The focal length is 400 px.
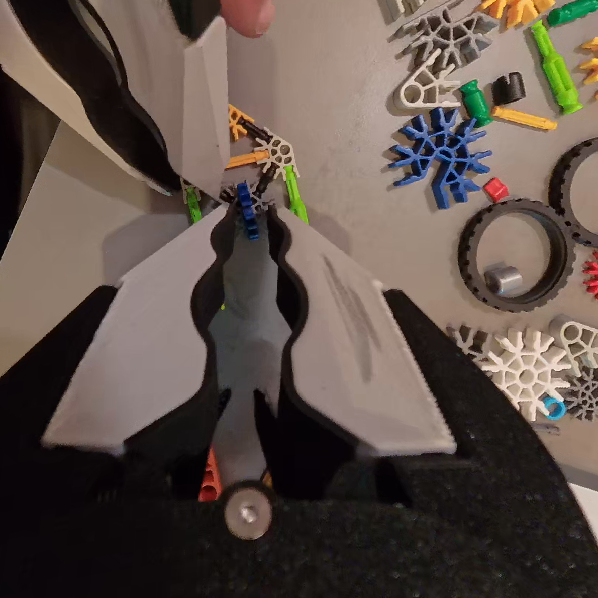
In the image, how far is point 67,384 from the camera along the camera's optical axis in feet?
0.229

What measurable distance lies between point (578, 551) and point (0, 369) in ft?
0.575

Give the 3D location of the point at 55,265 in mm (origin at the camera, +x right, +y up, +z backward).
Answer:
(-94, 13, -144)

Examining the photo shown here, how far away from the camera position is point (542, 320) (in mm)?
184

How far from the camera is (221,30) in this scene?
3.40 inches

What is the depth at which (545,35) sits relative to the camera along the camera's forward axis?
0.155 metres

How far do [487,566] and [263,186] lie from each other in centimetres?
12.6

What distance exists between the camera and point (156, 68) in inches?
3.37

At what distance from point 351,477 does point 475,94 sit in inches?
5.88

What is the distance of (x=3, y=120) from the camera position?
20.8cm

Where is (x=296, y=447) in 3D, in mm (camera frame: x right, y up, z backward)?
(-1, -27, -81)

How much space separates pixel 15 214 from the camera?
22.3cm

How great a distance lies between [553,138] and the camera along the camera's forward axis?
169 mm

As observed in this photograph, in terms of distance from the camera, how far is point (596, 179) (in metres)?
0.176

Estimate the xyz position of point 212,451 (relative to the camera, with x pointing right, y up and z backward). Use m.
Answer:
(-0.036, -0.060, -0.168)
